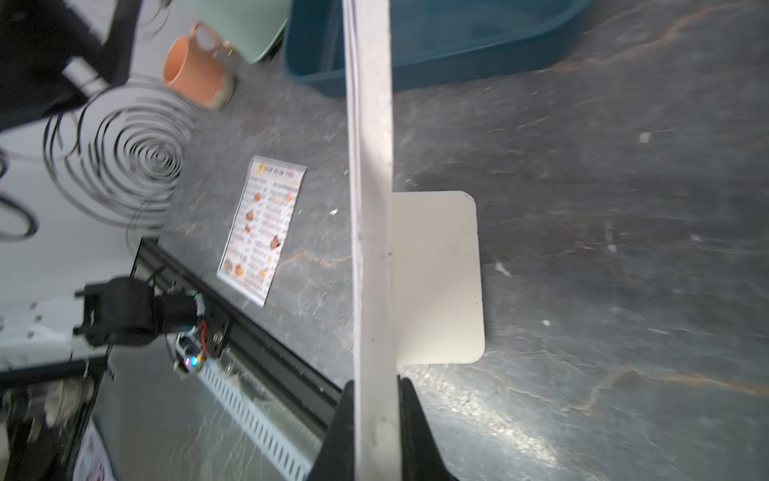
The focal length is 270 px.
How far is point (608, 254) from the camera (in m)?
0.22
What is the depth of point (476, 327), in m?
0.25
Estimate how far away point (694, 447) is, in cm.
18.4
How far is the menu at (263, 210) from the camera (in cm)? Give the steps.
Physical span ~ 21.1 cm
Endpoints: (239, 291), (279, 161)
Span in the image = sqrt((279 - 239)**2 + (291 - 161)**2) = 136 px
Distance = focal length * physical span / span in the image = 270 * 21.1 / 136 = 41.9 cm
